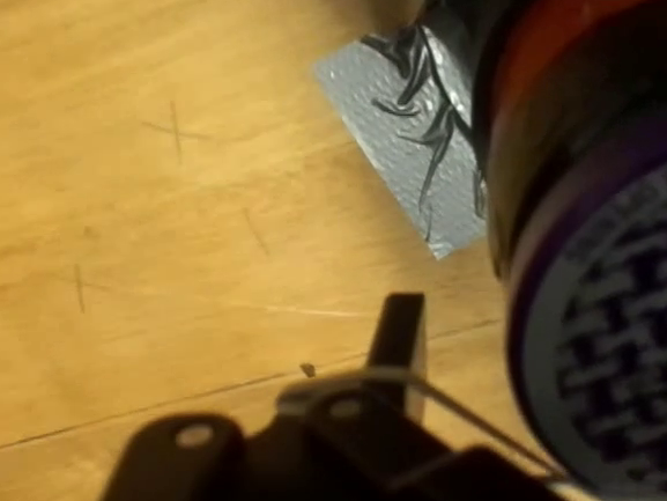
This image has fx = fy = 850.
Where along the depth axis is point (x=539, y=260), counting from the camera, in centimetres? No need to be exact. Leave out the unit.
10
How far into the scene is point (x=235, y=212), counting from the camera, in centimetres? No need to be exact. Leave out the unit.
27
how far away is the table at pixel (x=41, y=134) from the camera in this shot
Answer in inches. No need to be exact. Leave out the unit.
10
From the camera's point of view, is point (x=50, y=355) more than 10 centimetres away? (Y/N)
Y
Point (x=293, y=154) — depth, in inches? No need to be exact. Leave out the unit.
10
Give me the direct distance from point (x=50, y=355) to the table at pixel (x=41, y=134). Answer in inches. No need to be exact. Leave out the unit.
3
